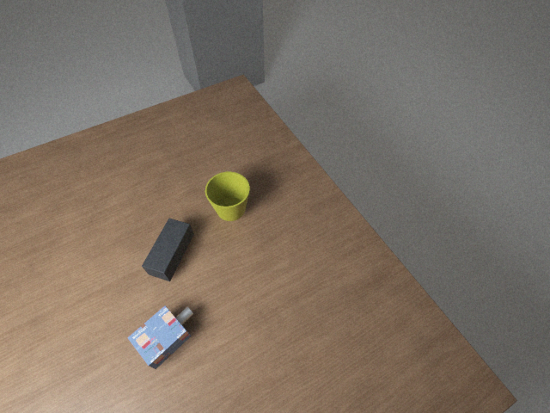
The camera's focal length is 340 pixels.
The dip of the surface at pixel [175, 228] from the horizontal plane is 0 degrees.
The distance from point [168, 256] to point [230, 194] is 0.20 m.
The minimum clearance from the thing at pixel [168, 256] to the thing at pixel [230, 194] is 0.06 m.
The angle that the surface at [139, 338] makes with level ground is 0 degrees.
